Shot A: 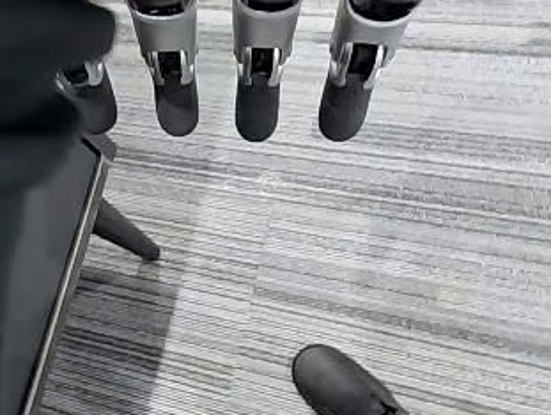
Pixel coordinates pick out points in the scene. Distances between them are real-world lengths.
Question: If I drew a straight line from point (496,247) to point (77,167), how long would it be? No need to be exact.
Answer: 45 centimeters.

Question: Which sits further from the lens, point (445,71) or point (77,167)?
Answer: Point (445,71).

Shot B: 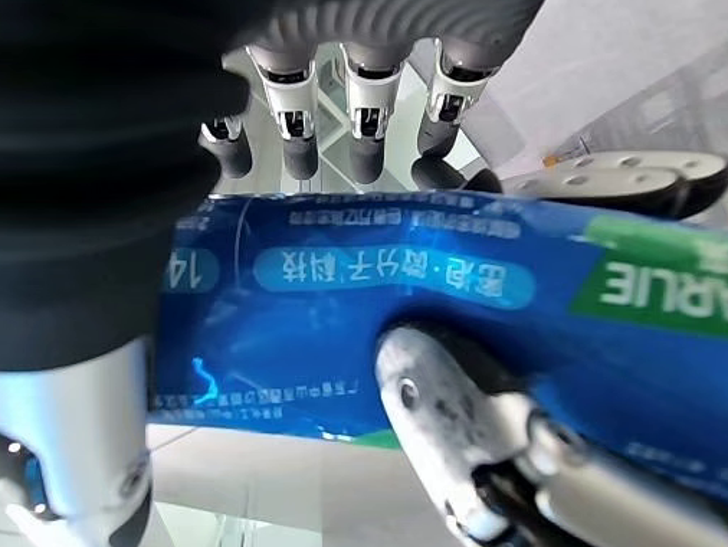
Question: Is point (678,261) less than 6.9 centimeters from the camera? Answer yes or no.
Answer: No.

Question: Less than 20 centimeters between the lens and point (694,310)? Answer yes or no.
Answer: Yes.

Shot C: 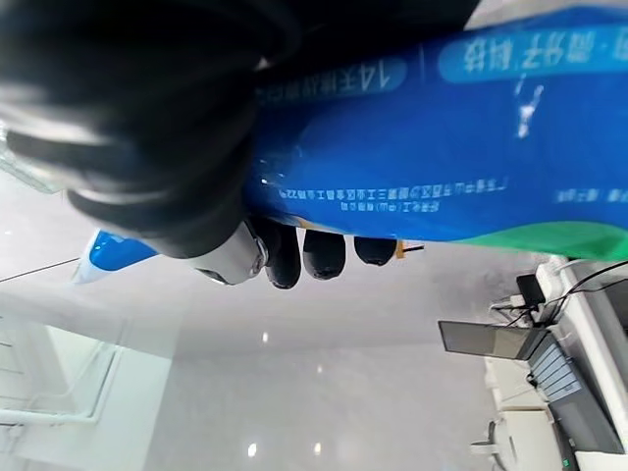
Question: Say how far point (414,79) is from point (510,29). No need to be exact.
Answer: 2 centimeters.

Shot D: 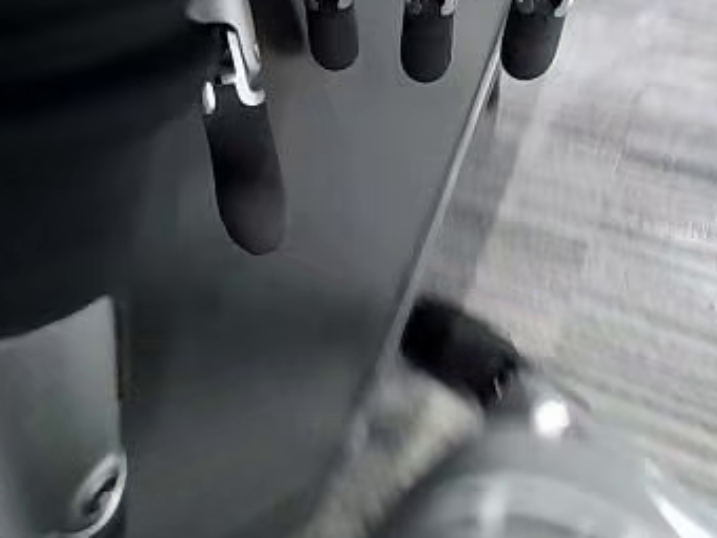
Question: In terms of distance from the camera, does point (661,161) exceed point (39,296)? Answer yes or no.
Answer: Yes.

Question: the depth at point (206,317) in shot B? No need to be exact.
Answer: 9 centimeters.

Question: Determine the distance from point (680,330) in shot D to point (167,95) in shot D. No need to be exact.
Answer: 58 centimeters.

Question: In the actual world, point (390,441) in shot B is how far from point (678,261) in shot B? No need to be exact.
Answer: 6 centimeters.

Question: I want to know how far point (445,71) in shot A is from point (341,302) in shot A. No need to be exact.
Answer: 30 centimeters.

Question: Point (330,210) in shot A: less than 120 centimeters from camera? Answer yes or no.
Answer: Yes.

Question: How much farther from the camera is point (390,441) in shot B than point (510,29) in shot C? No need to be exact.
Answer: 3 centimeters.

